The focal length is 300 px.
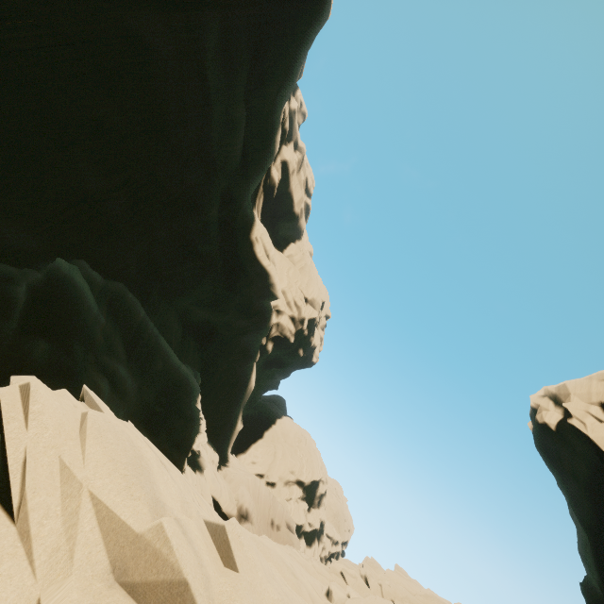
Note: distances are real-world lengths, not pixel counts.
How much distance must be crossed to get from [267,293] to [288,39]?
62.1 feet

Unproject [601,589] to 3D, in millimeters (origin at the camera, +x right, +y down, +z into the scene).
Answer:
(14767, 14162, 14883)

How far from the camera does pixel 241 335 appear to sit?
102 feet

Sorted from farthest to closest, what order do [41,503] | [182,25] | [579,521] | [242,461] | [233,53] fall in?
[242,461], [579,521], [233,53], [182,25], [41,503]

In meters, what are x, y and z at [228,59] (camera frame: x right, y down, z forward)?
(-3.64, -12.04, 15.02)

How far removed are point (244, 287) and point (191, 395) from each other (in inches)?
442

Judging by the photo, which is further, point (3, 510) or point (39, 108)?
point (39, 108)

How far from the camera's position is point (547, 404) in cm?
2019

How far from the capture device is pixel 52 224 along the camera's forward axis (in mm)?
13273

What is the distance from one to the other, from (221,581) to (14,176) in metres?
15.3

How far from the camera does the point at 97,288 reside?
13.5 meters

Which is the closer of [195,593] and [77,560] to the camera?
[195,593]

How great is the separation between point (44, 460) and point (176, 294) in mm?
21351

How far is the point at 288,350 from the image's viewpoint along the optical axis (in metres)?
46.6

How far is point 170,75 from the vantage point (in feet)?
48.5

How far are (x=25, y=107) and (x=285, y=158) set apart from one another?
3617 cm

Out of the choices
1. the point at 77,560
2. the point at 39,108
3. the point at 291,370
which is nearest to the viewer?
the point at 77,560

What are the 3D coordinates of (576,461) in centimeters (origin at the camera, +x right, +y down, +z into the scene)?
(1531, 893, 1686)

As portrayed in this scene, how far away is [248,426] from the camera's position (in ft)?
141

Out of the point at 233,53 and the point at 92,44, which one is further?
the point at 233,53

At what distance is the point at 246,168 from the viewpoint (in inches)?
939

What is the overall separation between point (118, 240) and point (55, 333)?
683 centimetres

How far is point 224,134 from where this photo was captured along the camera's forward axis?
17.8m
